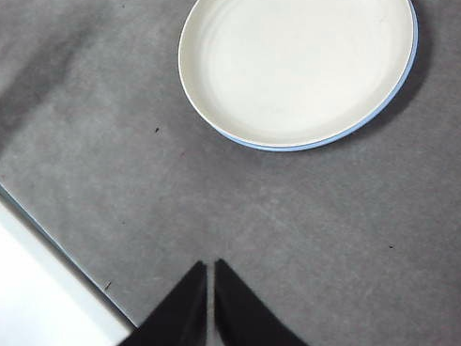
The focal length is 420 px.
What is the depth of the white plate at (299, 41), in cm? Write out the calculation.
Physical span ~ 21.0 cm
Opposite edges: (178, 49), (415, 49)
Apparent span = 415 - 178 = 237 px
Depth = focal length * physical span / apparent span = 420 * 21.0 / 237 = 37.2 cm
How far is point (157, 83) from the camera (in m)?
0.451
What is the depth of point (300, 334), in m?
0.318
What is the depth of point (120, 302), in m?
0.379
